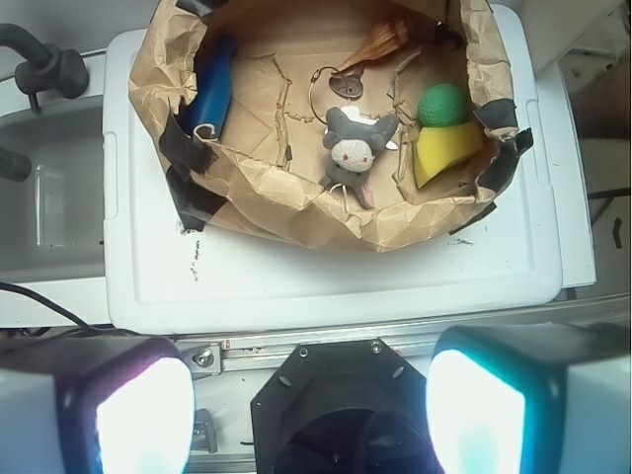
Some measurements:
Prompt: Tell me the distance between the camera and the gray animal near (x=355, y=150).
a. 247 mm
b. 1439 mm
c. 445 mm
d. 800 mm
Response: a.

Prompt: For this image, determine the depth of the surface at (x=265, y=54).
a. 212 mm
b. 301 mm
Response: b.

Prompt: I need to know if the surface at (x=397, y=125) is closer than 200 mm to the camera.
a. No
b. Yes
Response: a.

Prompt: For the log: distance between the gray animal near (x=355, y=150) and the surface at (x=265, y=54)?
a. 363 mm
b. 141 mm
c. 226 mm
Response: b.

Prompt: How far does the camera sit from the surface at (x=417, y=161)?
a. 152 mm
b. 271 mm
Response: b.

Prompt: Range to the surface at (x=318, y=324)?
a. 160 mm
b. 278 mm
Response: b.

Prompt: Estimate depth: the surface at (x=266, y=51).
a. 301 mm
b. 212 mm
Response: a.

